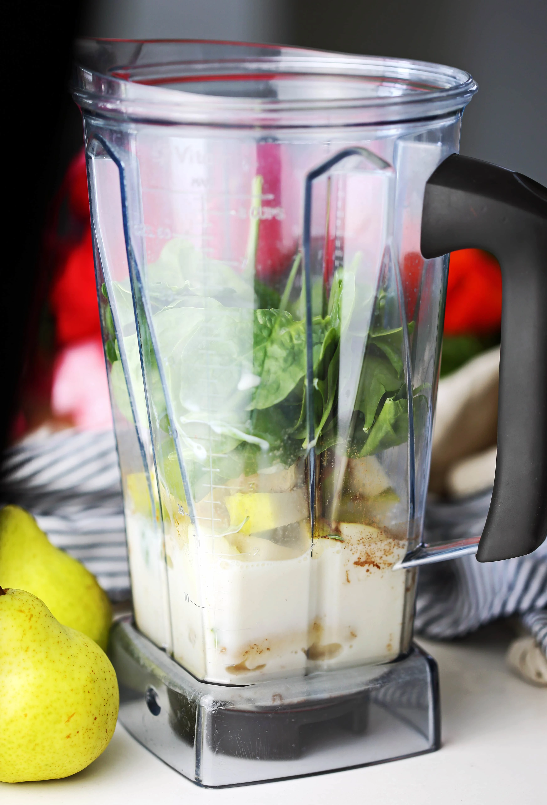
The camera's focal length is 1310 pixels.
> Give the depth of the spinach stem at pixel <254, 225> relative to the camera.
The spinach stem at pixel <254, 225> sits about 57.1 centimeters away.
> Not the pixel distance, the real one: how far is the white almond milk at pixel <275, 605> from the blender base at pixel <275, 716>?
Around 5.3 centimeters.
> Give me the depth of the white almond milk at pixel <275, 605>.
Somewhere near 61.4 centimeters.
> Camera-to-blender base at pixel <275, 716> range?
61.7 centimeters.
